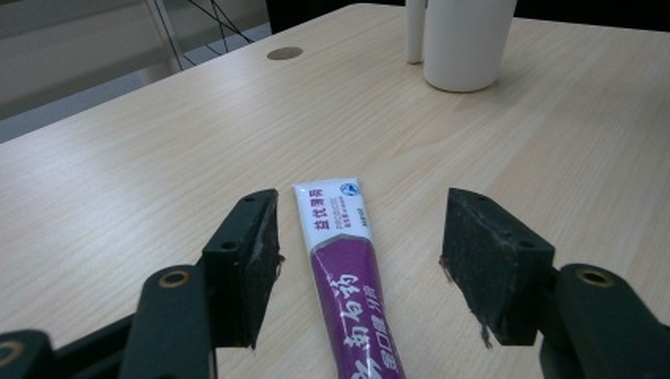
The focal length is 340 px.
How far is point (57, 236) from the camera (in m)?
0.230
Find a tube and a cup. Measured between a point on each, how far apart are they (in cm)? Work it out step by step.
Tube: pixel (343, 269), depth ≈ 15.7 cm
Cup: pixel (465, 38), depth ≈ 28.6 cm
Offset in the image plane ≈ 19.4 cm
Depth offset = 28.6 - 15.7 = 12.9 cm
Distance = √(offset in the image plane² + depth offset²) = √(19.4² + 12.9²) = 23.3 cm
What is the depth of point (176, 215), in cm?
23.3
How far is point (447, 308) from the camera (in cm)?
16.3
